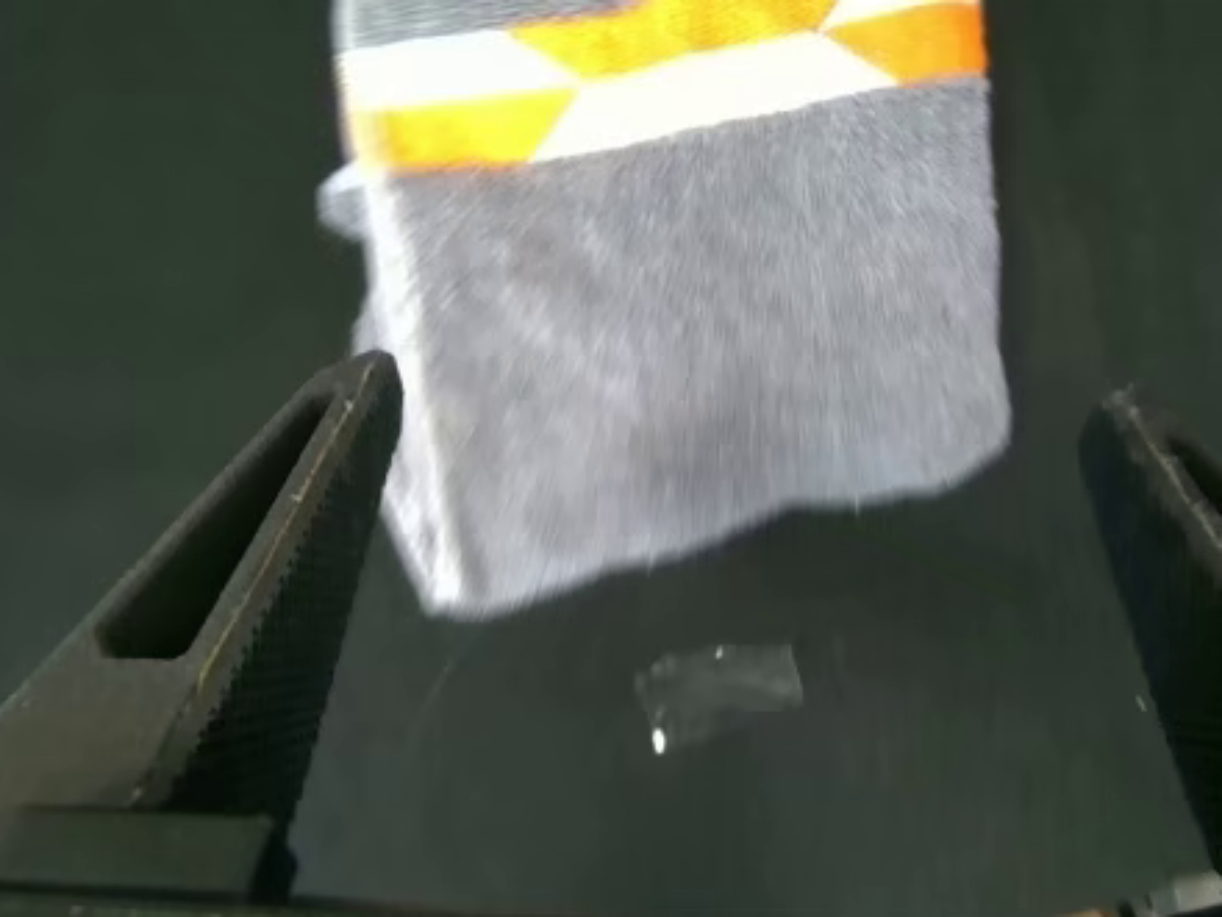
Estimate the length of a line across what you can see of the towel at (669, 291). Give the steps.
Actual size ≈ 21.6 cm
Endpoints: (361, 311), (998, 270)
Apparent size = √((998 − 361)² + (311 − 270)²) = 638 px
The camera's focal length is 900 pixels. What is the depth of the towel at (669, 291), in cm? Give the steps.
Distance = focal length × actual size / apparent size = 900 × 21.6 / 638 = 30.5 cm
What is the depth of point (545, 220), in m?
0.29
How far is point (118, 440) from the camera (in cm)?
31.9
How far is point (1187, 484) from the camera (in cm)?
10.0
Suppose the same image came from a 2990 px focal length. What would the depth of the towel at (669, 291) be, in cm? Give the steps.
Distance = focal length × actual size / apparent size = 2990 × 21.6 / 638 = 101.2 cm
